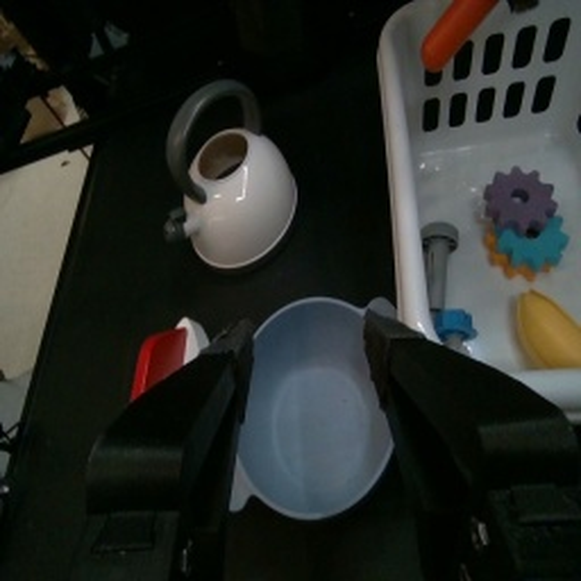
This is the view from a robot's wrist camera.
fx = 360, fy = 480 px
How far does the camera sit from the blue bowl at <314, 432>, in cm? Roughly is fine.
Approx. 28 cm
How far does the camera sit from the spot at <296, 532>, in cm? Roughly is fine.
Approx. 26 cm
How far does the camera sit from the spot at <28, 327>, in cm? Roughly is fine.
Approx. 128 cm
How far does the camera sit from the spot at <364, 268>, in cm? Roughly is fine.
Approx. 33 cm
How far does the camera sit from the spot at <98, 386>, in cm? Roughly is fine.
Approx. 34 cm
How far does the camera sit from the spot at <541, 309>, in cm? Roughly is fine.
Approx. 25 cm
